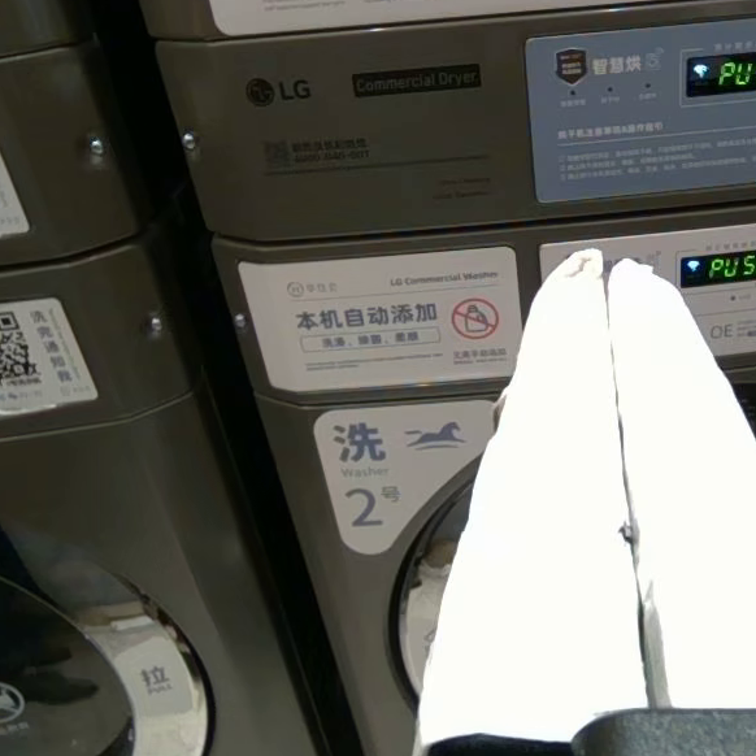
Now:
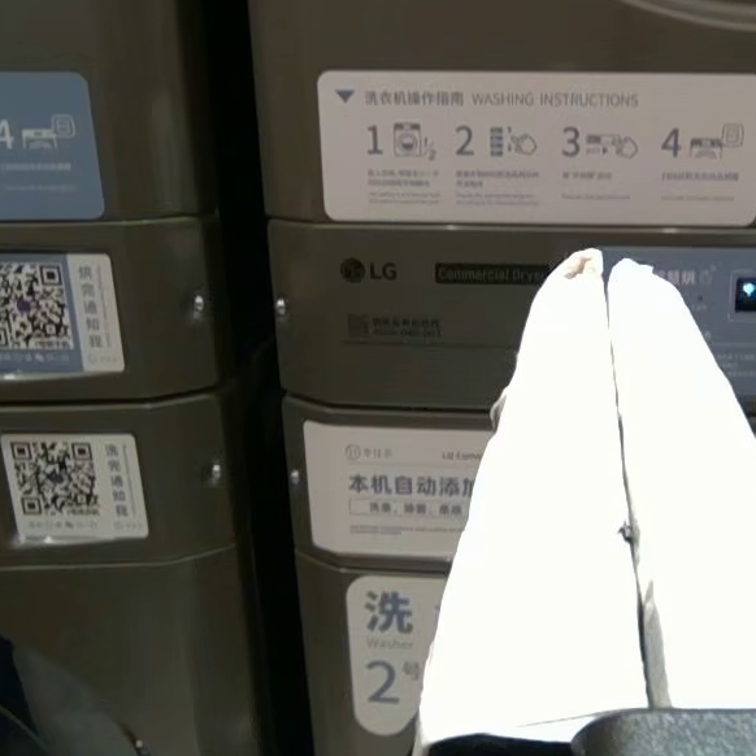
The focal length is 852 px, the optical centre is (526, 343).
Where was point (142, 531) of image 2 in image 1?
[91, 394]
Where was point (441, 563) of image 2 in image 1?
[405, 390]
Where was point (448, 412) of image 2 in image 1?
[390, 237]
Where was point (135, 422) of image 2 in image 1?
[56, 284]
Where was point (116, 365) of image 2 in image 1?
[19, 226]
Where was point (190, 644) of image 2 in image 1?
[165, 495]
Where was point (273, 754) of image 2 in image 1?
[268, 574]
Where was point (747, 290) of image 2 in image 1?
[699, 71]
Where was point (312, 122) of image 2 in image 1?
out of view
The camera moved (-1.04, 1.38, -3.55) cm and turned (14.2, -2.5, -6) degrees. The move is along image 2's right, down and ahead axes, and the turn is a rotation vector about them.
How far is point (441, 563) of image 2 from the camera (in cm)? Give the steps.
Same point in image 1: (405, 390)
Lens distortion: small
Without the rotation = (405, 390) rotated by (-14.2, 2.5, 6) degrees = (423, 596)
Shift in y = 596 - 563 = 33 px
Pixels from centre = 596 - 343 = 253 px
Depth = (focal length * move down - pixels from centre * move ahead) / shift = (852 * 1.38 - 253 * (-3.55)) / 33 = (1175.76 - (-898.15)) / 33 = 2073.91 / 33 = 62.8 cm
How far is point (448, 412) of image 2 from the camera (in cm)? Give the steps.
Same point in image 1: (390, 237)
Lens distortion: small
Without the rotation = (390, 237) rotated by (-14.2, 2.5, 6) degrees = (429, 437)
Shift in y = 437 - 412 = 25 px
Pixels from centre = 437 - 343 = 94 px
Depth = (focal length * move down - pixels from centre * move ahead) / shift = (852 * 1.38 - 94 * (-3.55)) / 25 = (1175.76 - (-333.7)) / 25 = 1509.46 / 25 = 60.4 cm
